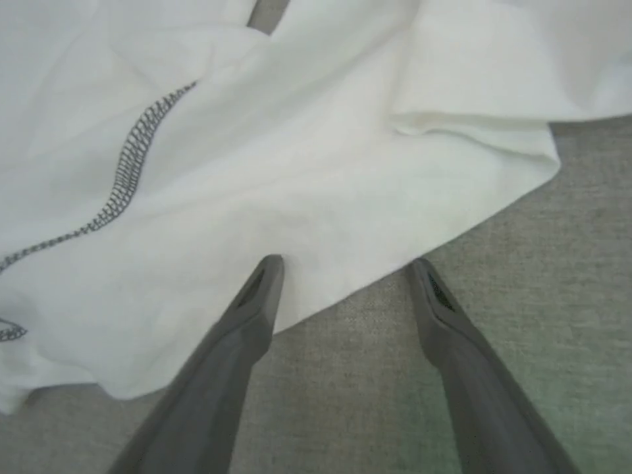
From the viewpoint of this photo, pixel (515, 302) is 9.0 centimetres away.
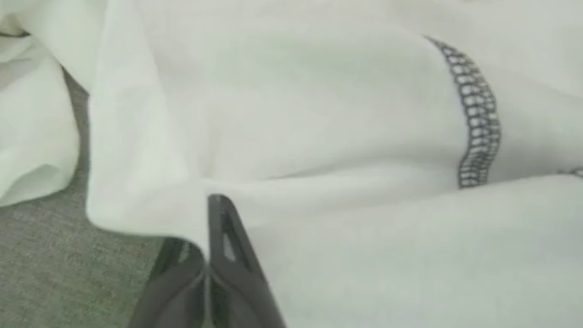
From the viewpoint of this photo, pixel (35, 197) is 11.5 centimetres away.
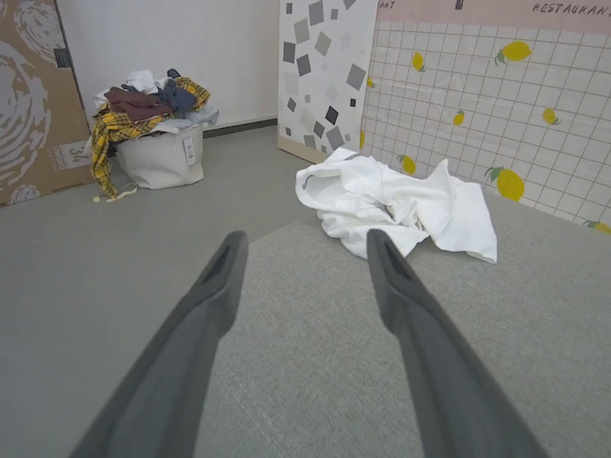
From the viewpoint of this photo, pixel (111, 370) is 65.0 centimetres away.
